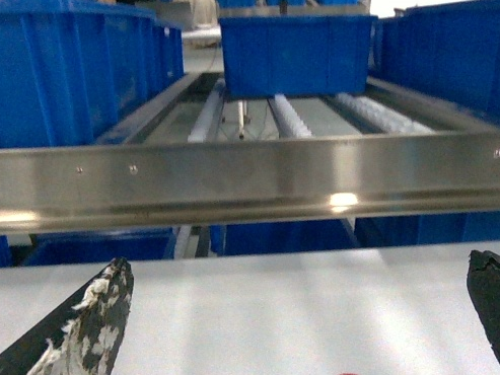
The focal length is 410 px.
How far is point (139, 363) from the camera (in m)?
0.402
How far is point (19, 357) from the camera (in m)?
0.068
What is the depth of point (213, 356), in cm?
41.0
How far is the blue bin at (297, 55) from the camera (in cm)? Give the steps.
Physical size ≈ 30.7 cm
Edge pixels: (224, 57), (367, 54)
Apparent size = √((367 − 224)² + (57 − 54)²) = 143 px
Distance from the camera = focal length × physical size / apparent size = 410 × 30.7 / 143 = 88.0 cm
